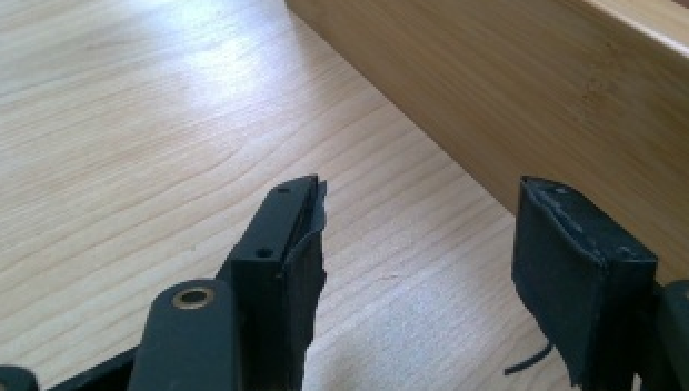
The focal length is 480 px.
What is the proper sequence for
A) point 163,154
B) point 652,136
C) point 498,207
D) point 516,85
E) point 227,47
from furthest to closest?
1. point 227,47
2. point 163,154
3. point 498,207
4. point 516,85
5. point 652,136

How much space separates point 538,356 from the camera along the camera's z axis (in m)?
0.122

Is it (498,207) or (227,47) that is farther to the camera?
(227,47)

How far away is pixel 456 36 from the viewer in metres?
0.129

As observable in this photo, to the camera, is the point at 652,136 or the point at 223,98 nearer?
the point at 652,136

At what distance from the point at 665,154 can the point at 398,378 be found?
80 millimetres

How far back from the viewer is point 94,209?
0.540 ft

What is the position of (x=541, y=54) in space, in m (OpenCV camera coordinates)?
(0.044, -0.032, 0.106)

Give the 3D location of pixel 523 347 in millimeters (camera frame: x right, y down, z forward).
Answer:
(47, 40, 123)

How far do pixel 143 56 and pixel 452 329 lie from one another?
0.172 m

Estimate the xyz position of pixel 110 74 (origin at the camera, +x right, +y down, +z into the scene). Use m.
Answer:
(-0.098, -0.051, 0.208)

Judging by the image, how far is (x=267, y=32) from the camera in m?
0.217

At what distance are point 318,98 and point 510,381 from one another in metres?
0.120

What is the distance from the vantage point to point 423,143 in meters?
0.169

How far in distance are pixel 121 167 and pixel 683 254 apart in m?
0.171

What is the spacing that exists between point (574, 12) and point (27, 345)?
0.160 m

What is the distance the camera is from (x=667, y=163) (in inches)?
3.55

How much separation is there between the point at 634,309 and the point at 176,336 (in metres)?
0.063

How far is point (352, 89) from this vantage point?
0.619 feet

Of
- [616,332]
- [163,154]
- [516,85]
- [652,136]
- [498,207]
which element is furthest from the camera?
[163,154]

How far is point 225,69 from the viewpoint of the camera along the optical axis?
203 millimetres

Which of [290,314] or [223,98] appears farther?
[223,98]

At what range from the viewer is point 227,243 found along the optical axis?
0.152 m
